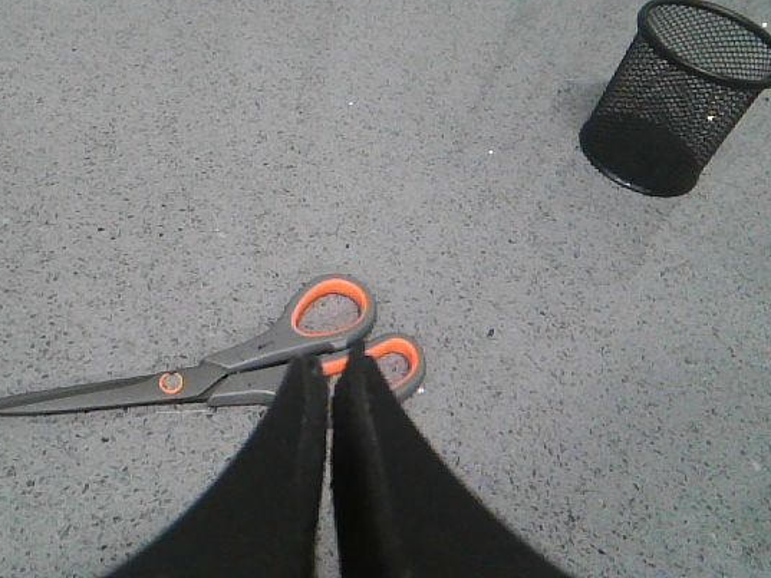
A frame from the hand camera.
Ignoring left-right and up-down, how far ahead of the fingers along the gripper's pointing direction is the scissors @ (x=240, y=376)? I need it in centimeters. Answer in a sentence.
The gripper's remaining advance to be level with the scissors @ (x=240, y=376) is 18 cm.
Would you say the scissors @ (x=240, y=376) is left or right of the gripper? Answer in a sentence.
To grasp the scissors @ (x=240, y=376), the jaws have to slide left.
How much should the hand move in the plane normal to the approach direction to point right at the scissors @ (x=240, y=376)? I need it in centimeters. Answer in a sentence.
Aligning the claw with the scissors @ (x=240, y=376) in the tool frame takes 4 cm left and 12 cm down.
